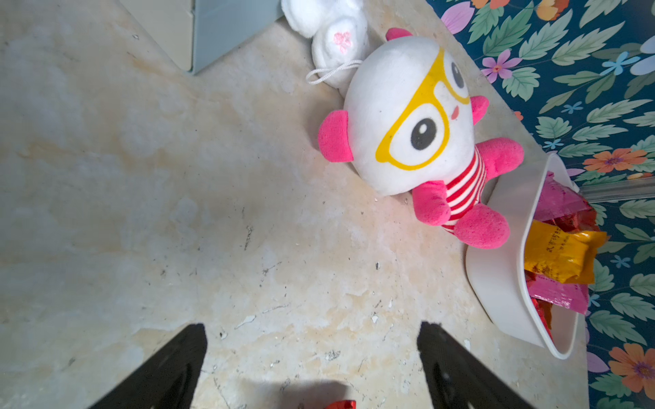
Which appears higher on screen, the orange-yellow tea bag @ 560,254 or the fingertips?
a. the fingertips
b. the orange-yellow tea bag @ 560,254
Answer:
b
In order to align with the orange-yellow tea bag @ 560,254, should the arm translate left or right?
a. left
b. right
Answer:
b
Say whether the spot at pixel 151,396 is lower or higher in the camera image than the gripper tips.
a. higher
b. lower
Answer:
b
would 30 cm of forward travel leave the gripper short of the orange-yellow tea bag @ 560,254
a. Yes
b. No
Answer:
b
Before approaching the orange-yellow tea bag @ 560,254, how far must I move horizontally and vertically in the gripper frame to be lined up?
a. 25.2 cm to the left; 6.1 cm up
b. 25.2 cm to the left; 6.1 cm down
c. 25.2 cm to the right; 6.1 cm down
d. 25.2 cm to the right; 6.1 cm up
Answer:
c
